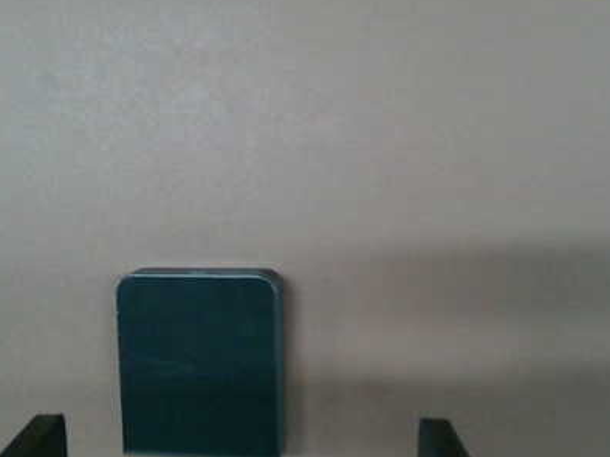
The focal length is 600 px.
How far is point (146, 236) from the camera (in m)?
0.273
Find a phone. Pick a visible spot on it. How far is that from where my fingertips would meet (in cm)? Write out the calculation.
Where the fingertips would meet: at (247, 432), depth ~ 16.4 cm
Phone: at (202, 364), depth ~ 25.8 cm
Forward = object depth - fingertip depth = 25.8 - 16.4 = 9.4 cm
Right of the fingertips ~ -2.6 cm
Down from the fingertips ~ 0.5 cm
Total distance = sqrt(forward**2 + right**2 + down**2) = sqrt(9.4**2 + (-2.6)**2 + 0.5**2) = 9.8 cm
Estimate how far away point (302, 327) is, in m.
0.266
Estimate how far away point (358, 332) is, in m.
0.263
